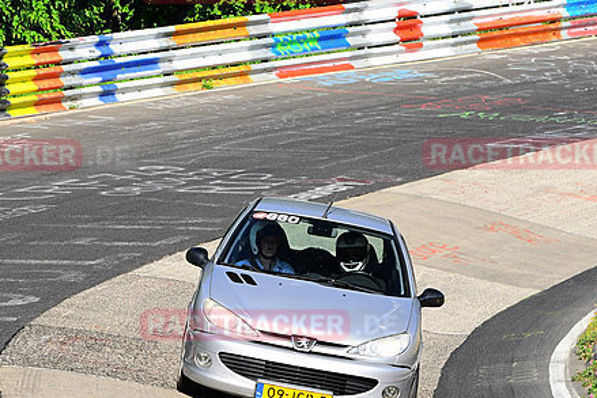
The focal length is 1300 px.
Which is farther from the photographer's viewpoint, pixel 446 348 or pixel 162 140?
pixel 162 140

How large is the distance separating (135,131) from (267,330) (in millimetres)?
12003

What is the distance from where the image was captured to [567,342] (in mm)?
12899

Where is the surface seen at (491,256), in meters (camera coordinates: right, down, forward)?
(2.40, 0.71, 16.26)

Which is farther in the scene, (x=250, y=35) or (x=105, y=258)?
(x=250, y=35)

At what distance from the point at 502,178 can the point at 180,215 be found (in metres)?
5.16

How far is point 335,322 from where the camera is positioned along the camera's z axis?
31.7 ft

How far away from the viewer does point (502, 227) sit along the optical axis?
1734 centimetres

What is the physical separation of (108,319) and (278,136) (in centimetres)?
888

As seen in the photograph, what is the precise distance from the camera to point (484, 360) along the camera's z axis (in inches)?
490

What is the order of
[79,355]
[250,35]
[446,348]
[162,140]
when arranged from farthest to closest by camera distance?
[250,35]
[162,140]
[446,348]
[79,355]

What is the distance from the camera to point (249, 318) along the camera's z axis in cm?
964

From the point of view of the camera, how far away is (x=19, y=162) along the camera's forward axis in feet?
61.8

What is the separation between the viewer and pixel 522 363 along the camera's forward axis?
40.3 feet

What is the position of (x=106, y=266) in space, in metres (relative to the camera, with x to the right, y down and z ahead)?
(-2.05, 0.73, 13.94)

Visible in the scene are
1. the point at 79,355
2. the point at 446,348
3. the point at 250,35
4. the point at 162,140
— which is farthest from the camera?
the point at 250,35

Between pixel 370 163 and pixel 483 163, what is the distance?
1713mm

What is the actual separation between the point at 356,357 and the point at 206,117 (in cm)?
1309

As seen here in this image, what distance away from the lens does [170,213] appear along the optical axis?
16413 mm

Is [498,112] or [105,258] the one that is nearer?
[105,258]

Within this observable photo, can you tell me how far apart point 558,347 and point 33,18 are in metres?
15.7

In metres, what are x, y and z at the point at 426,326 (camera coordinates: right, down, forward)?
(1.35, 1.35, 13.78)

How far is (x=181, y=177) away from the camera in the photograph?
59.8ft
